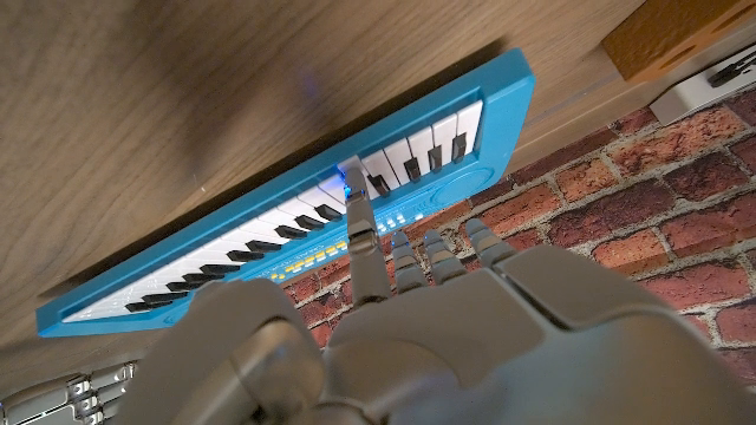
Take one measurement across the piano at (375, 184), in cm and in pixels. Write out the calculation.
Actual span ≈ 43.7 cm
Opposite edges: (100, 333), (528, 102)
Apparent span = √((528 − 100)² + (333 − 102)²) = 486 px
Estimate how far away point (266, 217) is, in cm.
19.2
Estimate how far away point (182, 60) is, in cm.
10.5
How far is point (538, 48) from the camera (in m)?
0.191
